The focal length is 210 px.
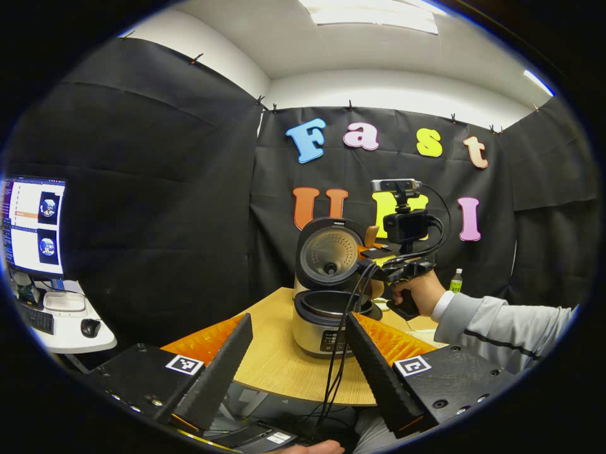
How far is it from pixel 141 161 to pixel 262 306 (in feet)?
2.88

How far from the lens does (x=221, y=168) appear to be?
98.0cm

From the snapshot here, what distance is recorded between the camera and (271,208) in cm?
114.1

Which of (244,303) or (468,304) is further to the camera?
(244,303)

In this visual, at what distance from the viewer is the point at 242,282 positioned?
3.599 ft

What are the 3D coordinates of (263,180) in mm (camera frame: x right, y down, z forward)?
(-238, -317, 1168)

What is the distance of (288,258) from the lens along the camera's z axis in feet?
3.60

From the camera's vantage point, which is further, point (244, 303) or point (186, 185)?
point (244, 303)

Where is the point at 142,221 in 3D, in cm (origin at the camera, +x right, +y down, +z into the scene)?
(-67.6, -2.8, 65.4)

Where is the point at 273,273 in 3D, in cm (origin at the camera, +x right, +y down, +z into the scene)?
(-17.3, 30.4, 112.6)

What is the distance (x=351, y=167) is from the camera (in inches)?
44.01

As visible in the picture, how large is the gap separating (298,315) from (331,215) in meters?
0.76

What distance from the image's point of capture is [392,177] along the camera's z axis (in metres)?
1.06

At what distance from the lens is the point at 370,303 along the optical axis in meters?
0.49

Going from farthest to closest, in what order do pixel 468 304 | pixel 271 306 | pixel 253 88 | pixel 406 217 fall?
pixel 253 88 → pixel 271 306 → pixel 406 217 → pixel 468 304

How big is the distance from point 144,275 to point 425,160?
5.340ft

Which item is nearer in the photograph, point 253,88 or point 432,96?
point 432,96

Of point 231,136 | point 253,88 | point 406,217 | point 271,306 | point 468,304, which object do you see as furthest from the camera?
point 253,88

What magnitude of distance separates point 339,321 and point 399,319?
399 mm

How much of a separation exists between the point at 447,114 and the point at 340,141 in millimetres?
954

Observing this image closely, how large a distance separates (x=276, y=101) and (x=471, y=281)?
2325 mm

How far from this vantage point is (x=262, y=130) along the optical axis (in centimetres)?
121.1

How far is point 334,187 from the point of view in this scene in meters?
1.12
